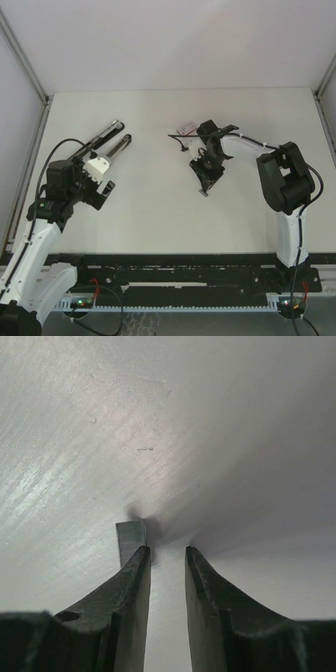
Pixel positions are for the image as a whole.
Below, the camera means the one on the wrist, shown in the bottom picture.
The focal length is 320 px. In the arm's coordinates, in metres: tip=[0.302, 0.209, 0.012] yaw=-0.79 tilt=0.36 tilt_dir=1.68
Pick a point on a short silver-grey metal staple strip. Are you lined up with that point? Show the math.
Short silver-grey metal staple strip: pixel (131, 536)
Going straight down, the gripper lands at: (169, 546)
Offset right in the picture ~ -0.018 m
Offset up in the picture ~ 0.005 m
Picture right, in the arm's axes = (cos(yaw), sin(yaw)) = (cos(-0.79), sin(-0.79)) = (0.704, -0.710)
Picture up, in the arm's axes = (-sin(yaw), cos(yaw)) = (0.710, 0.704)
Move = offset right * picture right + offset up * picture up = -0.018 * (0.704, -0.710) + 0.005 * (0.710, 0.704) = (-0.009, 0.016) m
Target = tip + move = (0.302, 0.209) + (-0.009, 0.016) = (0.293, 0.225) m
Distance to move = sqrt((-0.009)**2 + 0.016**2) = 0.018 m
Lined up (within 0.02 m)? 0.018 < 0.02, so yes
